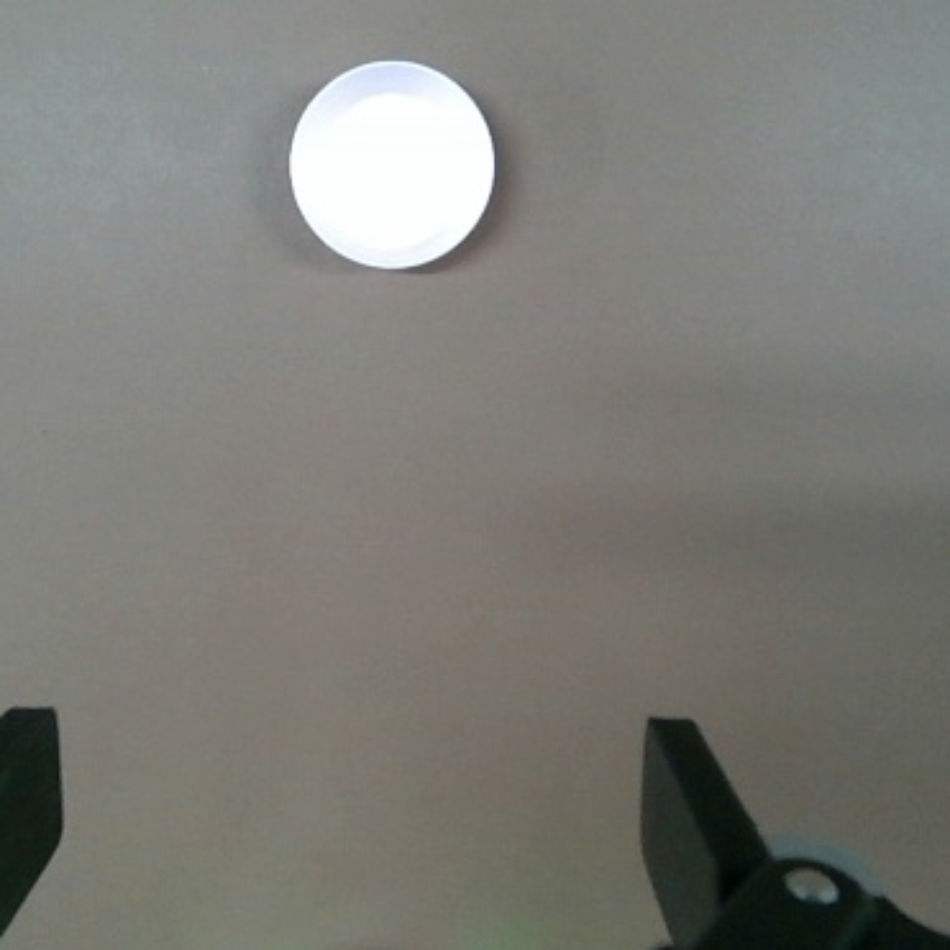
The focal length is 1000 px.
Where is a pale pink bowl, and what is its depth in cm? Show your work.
Location: (393, 165)
Opposite edges: (319, 92), (466, 239)
Apparent size = √((466 - 319)² + (239 - 92)²) = 208 px
True size ≈ 12.6 cm
Depth = focal length · true size / apparent size = 1000 · 12.6 / 208 = 60.6 cm
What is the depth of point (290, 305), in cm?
63.7
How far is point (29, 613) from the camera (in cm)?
66.8
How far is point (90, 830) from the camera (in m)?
0.691
